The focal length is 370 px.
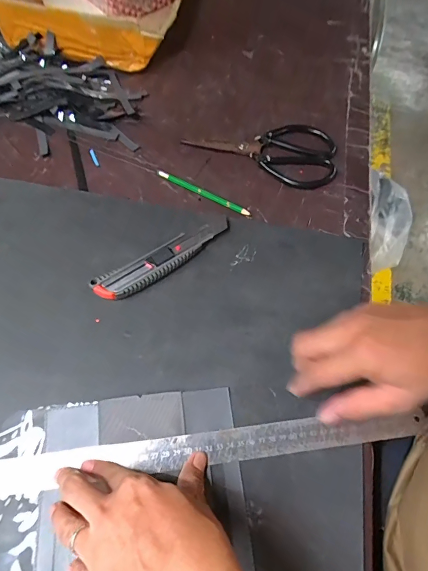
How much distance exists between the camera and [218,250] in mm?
436

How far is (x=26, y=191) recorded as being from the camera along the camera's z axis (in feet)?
1.516

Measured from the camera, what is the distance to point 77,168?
499 mm

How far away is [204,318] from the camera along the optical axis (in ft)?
1.292

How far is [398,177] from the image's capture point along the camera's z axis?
1630 millimetres

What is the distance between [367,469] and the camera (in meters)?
0.338

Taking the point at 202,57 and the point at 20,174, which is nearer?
the point at 20,174

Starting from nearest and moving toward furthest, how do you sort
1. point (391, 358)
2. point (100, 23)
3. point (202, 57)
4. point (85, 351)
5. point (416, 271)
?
point (391, 358), point (85, 351), point (100, 23), point (202, 57), point (416, 271)

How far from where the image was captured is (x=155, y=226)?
447 millimetres

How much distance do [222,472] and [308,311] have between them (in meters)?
0.184

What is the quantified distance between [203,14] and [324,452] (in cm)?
74.2

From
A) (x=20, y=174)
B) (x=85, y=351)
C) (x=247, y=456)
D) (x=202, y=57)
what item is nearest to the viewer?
(x=247, y=456)

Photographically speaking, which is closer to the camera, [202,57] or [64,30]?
[64,30]

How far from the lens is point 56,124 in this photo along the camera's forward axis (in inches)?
20.72

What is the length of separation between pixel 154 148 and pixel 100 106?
0.121 metres

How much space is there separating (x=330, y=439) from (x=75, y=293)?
30.3cm

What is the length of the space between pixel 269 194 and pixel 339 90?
0.269 metres

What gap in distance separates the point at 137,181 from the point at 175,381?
274 mm

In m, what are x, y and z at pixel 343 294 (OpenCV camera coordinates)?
(0.147, 0.011, 0.417)

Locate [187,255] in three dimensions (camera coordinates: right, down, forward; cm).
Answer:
(-3.1, -3.5, 42.1)

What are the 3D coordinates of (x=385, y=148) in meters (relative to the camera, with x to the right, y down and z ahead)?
(0.783, -0.626, 1.667)

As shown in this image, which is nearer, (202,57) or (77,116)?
(77,116)

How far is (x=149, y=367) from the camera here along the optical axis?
0.368 meters
